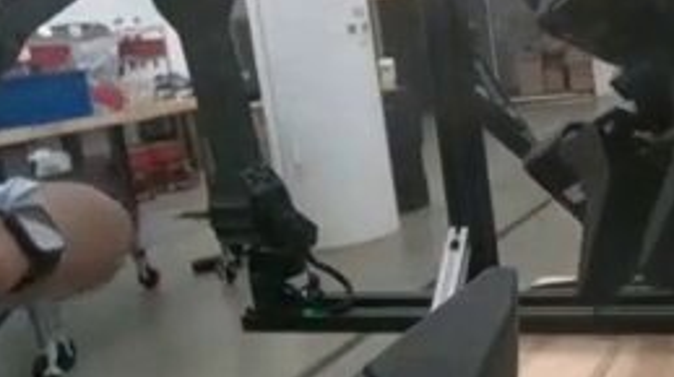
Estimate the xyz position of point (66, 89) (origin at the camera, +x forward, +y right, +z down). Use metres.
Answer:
(3.803, -1.078, -0.414)

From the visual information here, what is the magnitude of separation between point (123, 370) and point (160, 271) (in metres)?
1.40

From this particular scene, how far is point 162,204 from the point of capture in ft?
18.11

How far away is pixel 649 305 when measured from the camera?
756 mm

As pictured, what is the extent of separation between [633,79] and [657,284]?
0.10 metres

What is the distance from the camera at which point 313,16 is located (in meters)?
4.57

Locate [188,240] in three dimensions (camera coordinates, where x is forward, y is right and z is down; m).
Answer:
(5.268, -0.824, 0.298)

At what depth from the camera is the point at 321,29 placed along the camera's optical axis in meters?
4.58

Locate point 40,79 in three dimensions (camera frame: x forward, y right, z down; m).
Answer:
(3.712, -1.149, -0.444)

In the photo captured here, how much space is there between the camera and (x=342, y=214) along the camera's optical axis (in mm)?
4772

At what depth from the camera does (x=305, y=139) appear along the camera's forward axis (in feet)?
15.39

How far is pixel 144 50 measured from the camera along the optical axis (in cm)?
505.0

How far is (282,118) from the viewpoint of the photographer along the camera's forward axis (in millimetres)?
4667

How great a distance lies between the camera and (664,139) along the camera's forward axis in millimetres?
322

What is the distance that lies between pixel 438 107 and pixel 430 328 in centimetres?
72.5
